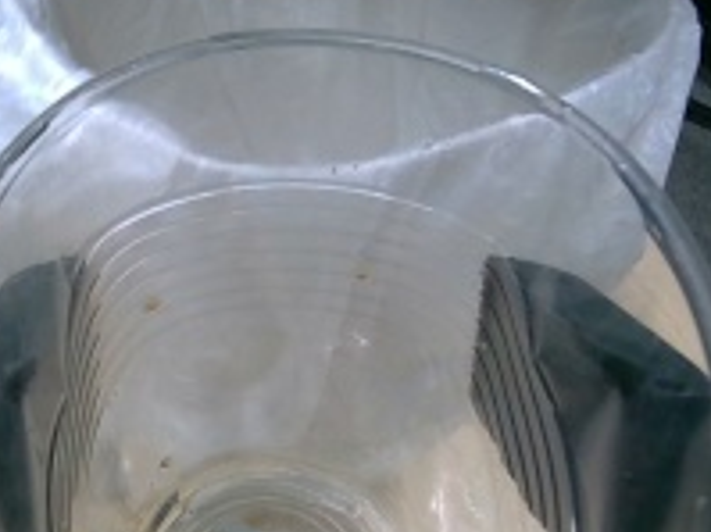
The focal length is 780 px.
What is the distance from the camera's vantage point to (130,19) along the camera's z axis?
31.7cm

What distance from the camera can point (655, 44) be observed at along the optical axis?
23.8 centimetres

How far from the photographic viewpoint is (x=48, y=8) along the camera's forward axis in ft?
0.733

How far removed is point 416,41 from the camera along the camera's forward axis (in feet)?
1.178

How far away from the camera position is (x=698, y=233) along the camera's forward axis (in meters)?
1.495

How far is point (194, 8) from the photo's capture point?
1.094 ft

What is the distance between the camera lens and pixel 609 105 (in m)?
0.224
